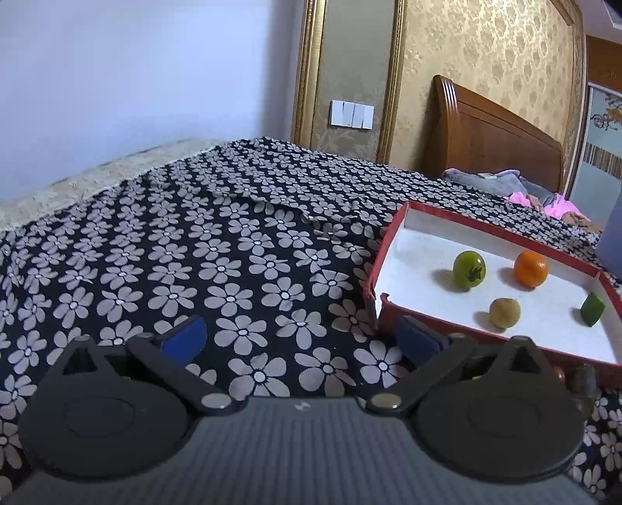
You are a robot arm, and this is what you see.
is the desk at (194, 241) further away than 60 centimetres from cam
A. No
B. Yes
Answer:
A.
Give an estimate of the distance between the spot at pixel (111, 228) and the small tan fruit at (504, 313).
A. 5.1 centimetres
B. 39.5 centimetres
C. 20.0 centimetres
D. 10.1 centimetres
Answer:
B.
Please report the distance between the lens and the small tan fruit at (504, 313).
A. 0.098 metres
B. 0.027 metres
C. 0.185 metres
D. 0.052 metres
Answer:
C.
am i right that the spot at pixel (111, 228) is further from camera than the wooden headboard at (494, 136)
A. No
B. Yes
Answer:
A.
